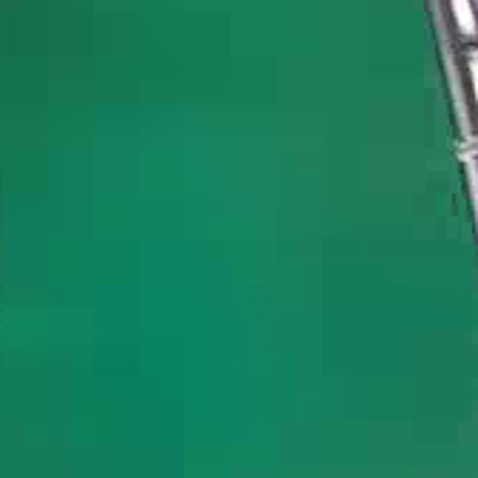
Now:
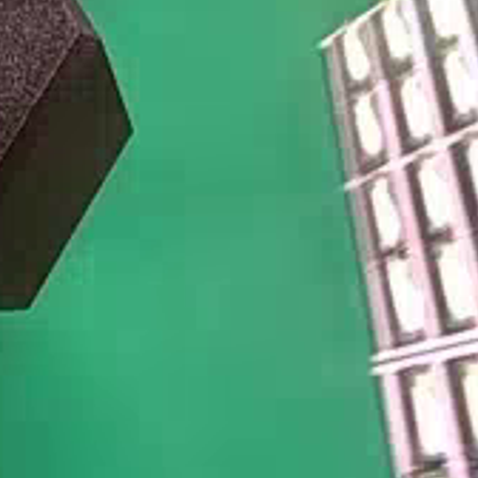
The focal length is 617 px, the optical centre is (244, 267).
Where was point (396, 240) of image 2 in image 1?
[472, 31]
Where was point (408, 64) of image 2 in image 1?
out of view
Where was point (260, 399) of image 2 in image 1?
[347, 178]
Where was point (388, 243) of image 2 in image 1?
[464, 35]
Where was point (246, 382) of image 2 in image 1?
[333, 163]
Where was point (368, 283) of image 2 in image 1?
[447, 78]
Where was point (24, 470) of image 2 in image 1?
[163, 221]
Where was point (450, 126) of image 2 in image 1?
out of view
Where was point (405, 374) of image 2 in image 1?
out of view
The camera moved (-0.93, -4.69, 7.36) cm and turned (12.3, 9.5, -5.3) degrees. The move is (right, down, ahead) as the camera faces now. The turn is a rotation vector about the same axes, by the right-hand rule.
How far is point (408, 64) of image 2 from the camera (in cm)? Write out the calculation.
Same point in image 1: out of view, so can't triangulate
Depth by eye ~ 53.8 cm
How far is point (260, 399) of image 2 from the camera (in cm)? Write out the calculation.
Same point in image 1: (347, 178)
Lens distortion: small
Corrected for the turn = (347, 178) rotated by (-12.3, -9.5, 5.3) degrees = (245, 317)
Shift in y = 317 - 399 = -82 px
Pixels from centre = 317 - 267 = 50 px
Depth = (focal length * move down - pixels from centre * move ahead) / shift = (617 * (-4.69) - 50 * 7.36) / (-82) = (-2893.73 - 368) / (-82) = -3261.73 / (-82) = 39.8 cm
